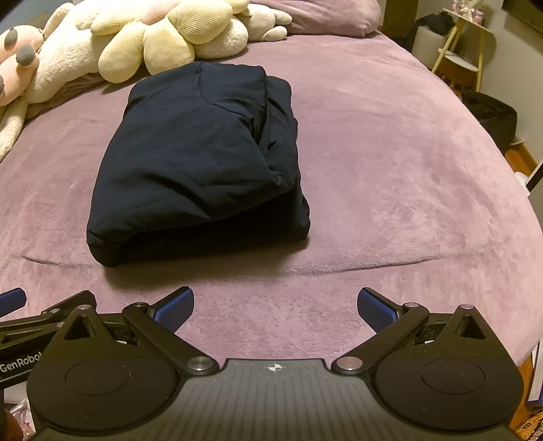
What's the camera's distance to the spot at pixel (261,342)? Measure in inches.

8.5 inches

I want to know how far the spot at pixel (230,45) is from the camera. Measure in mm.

549 millimetres

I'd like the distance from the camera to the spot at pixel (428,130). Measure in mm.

373 millimetres

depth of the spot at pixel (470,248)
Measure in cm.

24.8 centimetres

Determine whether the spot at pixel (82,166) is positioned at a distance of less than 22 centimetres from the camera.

no

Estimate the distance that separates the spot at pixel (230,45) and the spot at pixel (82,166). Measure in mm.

485 millimetres

